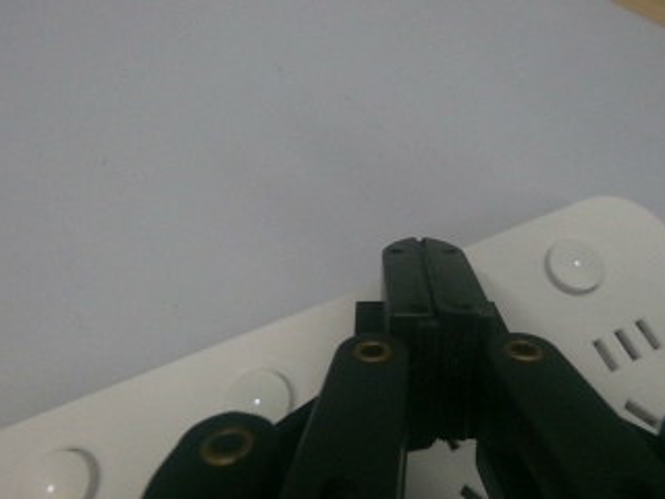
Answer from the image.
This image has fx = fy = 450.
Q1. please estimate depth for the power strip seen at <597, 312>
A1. Approx. 0.109 m

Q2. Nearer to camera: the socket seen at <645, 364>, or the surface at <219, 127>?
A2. The socket seen at <645, 364>

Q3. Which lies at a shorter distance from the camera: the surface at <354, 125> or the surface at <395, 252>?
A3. The surface at <395, 252>

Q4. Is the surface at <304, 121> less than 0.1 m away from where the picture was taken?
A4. No

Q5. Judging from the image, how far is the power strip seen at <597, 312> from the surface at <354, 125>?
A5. Approx. 0.112 m

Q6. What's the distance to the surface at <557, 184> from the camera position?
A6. Approx. 0.163 m

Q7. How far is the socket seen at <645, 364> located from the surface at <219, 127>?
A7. Approx. 0.161 m

